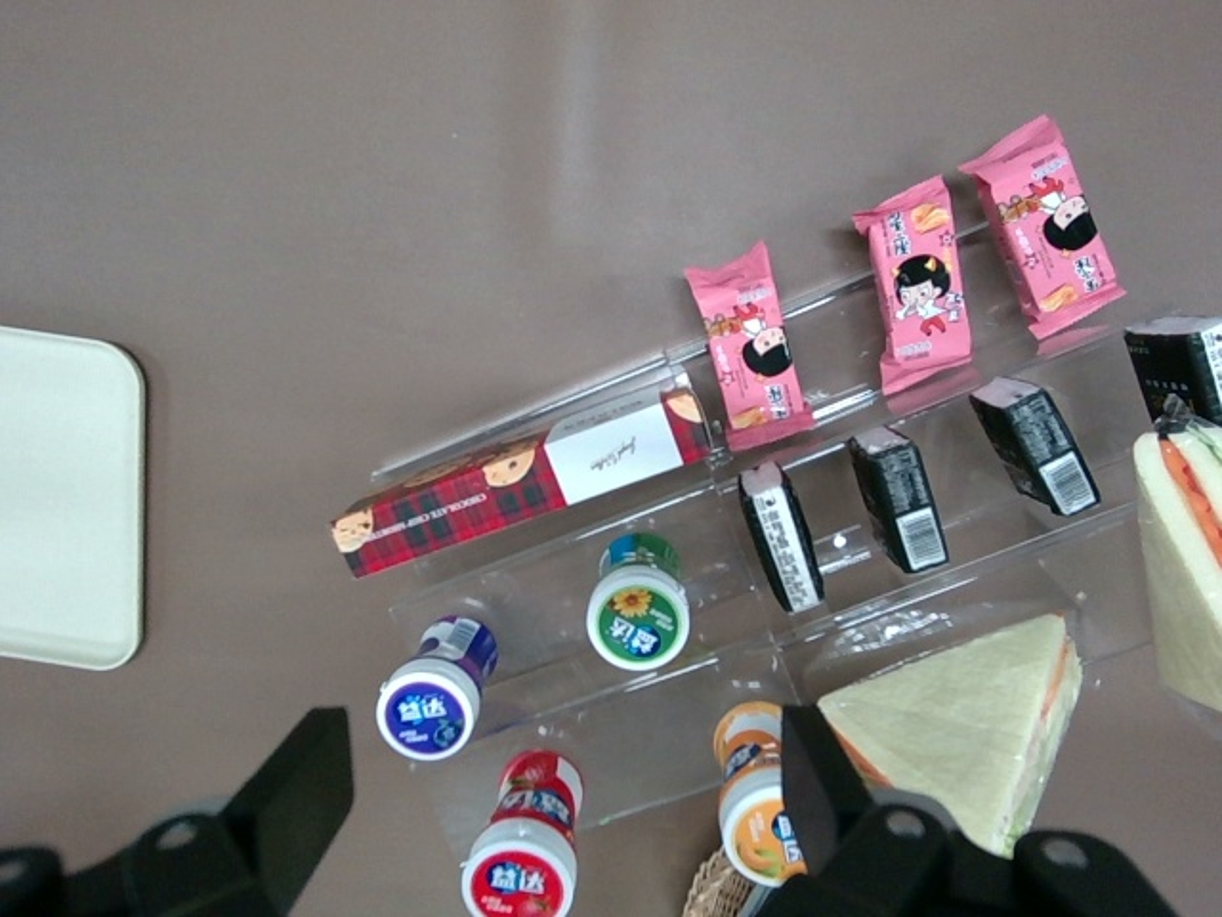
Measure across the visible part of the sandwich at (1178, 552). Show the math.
True span ≈ 13.4 cm
Endpoints: (1178, 432), (1178, 690)
Span in the image = 690 - 432 = 258 px
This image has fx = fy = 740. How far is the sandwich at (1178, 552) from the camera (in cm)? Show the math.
Distance = focal length × true span / span in the image = 740 × 13.4 / 258 = 38.4 cm
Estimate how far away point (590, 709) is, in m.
0.431
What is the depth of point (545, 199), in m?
0.514
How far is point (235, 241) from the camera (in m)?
0.531
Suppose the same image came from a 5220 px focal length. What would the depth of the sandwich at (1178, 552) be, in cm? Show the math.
Distance = focal length × true span / span in the image = 5220 × 13.4 / 258 = 271.1 cm
